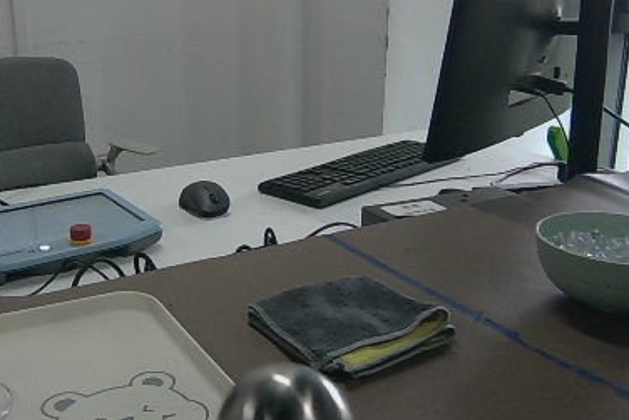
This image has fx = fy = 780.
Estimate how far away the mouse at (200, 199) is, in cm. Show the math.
Real size ~ 8.0 cm
Edges: (179, 199), (228, 199)
Apparent size = 228 - 179 = 49 px
Depth = focal length * real size / apparent size = 780 * 8.0 / 49 = 127.3 cm
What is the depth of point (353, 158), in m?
1.506
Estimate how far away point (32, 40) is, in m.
2.642
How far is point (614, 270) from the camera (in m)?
0.602
